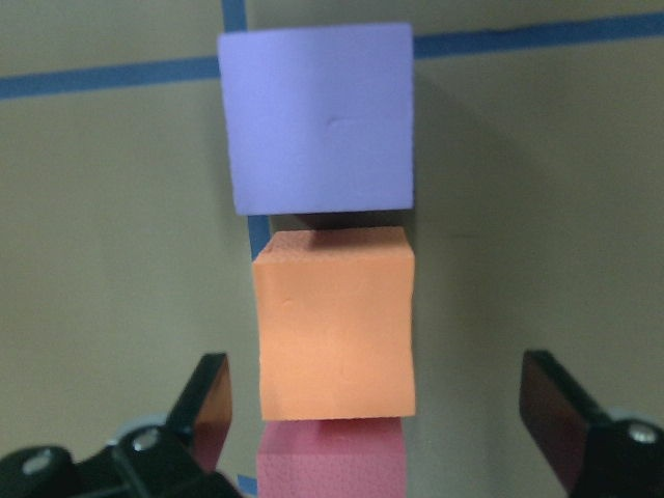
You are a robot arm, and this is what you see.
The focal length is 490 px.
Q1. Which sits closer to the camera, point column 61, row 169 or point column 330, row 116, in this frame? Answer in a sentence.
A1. Between point column 61, row 169 and point column 330, row 116, the one more in the foreground is point column 330, row 116.

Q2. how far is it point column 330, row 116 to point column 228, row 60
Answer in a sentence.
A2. distance from point column 330, row 116 to point column 228, row 60 is roughly 3.7 centimeters

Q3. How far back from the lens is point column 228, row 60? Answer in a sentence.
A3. The camera sees point column 228, row 60 at a depth of 15.3 centimeters.

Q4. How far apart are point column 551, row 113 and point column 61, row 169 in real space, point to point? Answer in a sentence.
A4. The distance separating point column 551, row 113 and point column 61, row 169 is roughly 21.9 centimeters.

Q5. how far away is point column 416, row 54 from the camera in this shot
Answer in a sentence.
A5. Point column 416, row 54 lies at roughly 20.2 centimeters from the camera.

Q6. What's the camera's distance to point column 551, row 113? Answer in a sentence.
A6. The range from the camera to point column 551, row 113 is 20.4 centimeters.

